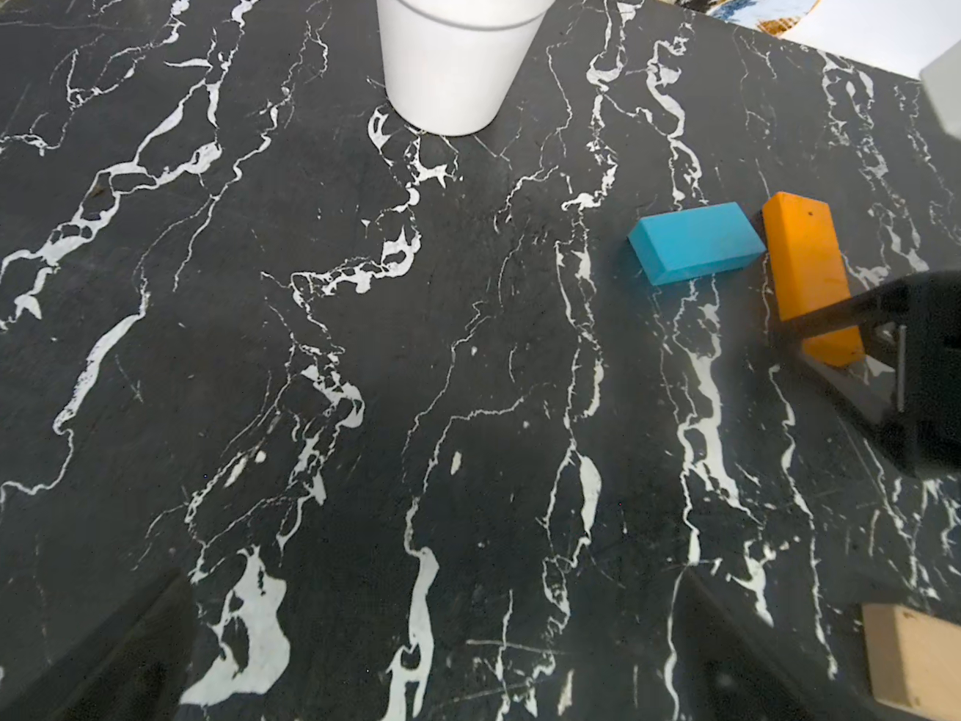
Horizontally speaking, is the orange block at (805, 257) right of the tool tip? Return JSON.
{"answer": true}
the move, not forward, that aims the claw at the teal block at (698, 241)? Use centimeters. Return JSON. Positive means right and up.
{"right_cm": 12.8, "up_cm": 0.8}
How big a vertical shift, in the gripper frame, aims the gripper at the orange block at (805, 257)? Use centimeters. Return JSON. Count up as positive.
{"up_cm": 0.1}
